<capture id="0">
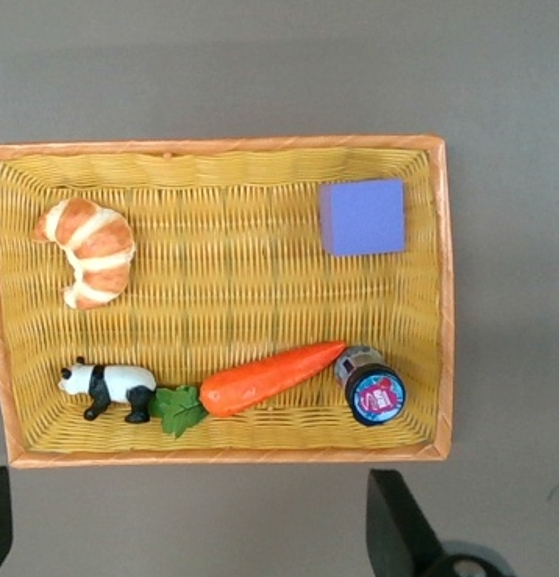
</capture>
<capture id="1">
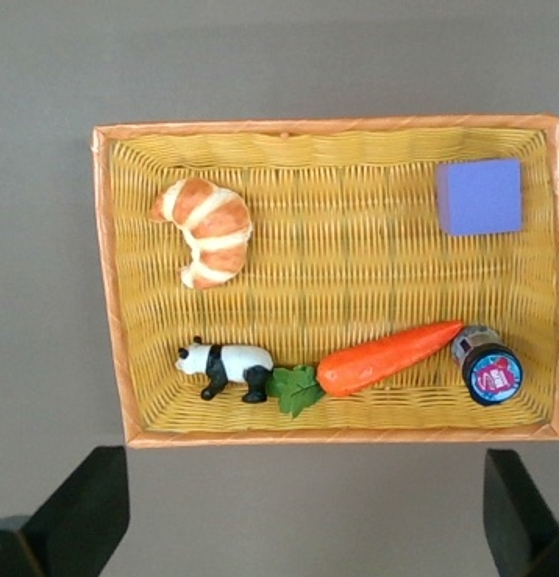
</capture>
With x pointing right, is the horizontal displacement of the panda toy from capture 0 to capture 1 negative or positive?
positive

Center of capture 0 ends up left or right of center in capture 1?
right

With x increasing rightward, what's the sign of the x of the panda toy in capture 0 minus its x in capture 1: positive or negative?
negative

